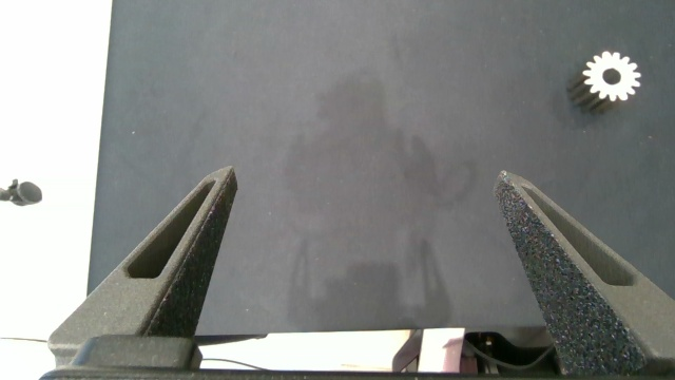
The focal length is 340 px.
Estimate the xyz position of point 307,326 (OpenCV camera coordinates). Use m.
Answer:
(-0.025, 0.115, 0.286)

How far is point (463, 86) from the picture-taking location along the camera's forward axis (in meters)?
0.306

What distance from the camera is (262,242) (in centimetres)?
30.1

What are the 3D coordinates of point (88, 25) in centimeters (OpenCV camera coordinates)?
(-26.2, -17.2, 35.6)

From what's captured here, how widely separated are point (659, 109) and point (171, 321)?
0.384 m

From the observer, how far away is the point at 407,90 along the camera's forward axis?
0.310m

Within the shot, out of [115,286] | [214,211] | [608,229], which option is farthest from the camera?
[608,229]

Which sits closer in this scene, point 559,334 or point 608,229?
point 559,334

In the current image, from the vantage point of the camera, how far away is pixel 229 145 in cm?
31.8

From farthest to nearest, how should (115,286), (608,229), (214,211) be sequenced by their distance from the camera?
1. (608,229)
2. (214,211)
3. (115,286)

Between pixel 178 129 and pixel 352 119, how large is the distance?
16.6cm

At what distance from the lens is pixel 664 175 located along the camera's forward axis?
0.277 meters

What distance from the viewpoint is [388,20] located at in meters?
0.322

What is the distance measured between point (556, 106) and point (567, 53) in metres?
0.051

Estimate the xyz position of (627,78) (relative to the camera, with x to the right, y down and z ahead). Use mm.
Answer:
(230, -88, 269)

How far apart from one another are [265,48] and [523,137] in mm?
251

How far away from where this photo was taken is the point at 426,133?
0.992ft

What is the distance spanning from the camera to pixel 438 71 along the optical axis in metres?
0.310

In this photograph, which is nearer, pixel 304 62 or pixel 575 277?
pixel 575 277

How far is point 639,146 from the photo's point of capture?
28.3 centimetres

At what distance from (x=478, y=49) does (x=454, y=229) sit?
6.52 inches

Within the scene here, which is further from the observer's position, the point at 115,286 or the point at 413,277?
the point at 413,277

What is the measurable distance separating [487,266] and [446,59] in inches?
7.32
